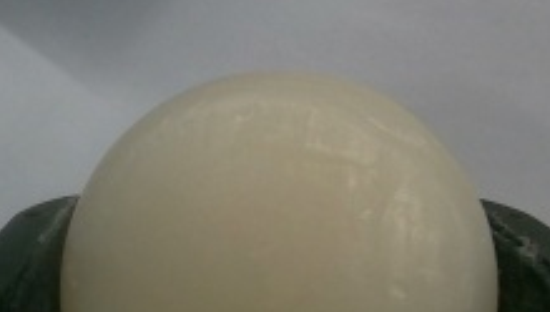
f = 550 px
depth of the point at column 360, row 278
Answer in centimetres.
Roughly 7.3 cm
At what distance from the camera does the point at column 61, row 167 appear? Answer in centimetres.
Roughly 15.0 cm
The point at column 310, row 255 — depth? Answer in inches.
Roughly 2.9 in
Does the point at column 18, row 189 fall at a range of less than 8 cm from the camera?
Nope
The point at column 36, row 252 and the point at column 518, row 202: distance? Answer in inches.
Roughly 4.8 in
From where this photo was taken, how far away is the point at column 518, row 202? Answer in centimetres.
Roughly 14.7 cm
